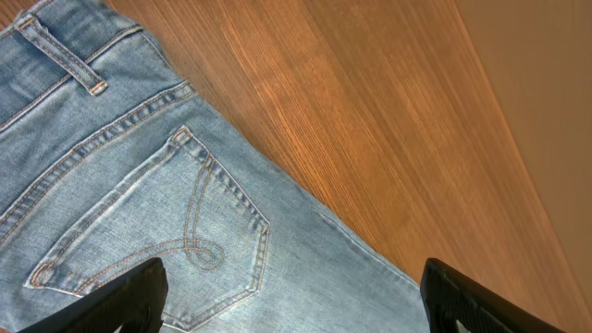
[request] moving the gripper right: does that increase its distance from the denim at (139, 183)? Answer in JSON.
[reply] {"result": true}
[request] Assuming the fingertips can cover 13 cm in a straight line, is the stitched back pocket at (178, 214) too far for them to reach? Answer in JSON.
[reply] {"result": true}
